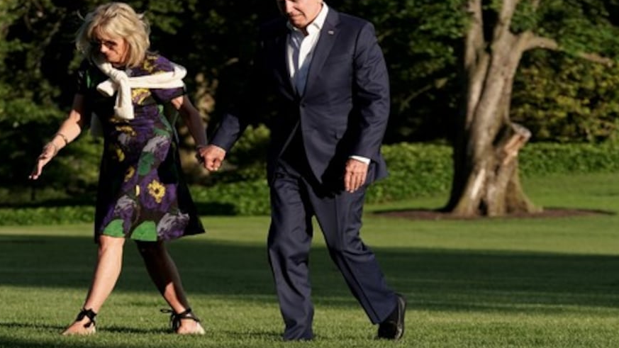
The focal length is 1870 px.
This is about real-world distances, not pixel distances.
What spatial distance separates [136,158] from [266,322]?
7.40 feet

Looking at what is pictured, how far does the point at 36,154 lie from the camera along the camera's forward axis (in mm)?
51278

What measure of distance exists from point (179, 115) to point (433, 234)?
25.4m

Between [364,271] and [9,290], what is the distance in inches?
314

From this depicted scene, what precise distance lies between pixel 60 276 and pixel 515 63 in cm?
2109

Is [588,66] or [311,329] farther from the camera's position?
[588,66]

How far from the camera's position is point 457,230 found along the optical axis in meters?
37.2

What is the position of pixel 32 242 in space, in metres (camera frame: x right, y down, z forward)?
(-4.71, 1.17, 31.89)

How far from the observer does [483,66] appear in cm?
4083

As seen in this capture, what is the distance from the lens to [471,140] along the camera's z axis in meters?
41.3

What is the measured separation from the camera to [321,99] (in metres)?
9.69

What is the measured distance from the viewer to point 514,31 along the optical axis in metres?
40.1

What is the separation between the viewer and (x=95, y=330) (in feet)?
33.9

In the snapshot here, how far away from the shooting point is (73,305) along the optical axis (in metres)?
14.6

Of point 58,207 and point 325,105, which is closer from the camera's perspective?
point 325,105

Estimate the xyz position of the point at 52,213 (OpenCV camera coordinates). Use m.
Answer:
(-6.01, 0.93, 43.83)

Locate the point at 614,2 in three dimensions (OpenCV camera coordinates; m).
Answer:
(7.16, -4.03, 43.95)

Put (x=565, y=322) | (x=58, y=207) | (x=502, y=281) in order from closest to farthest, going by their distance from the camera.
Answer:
(x=565, y=322) < (x=502, y=281) < (x=58, y=207)

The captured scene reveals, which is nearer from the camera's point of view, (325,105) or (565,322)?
(325,105)

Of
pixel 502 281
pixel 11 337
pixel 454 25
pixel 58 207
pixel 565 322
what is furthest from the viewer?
pixel 58 207

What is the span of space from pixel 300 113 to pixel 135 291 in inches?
334

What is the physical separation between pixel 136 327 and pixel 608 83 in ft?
137

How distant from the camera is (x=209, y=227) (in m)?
39.3
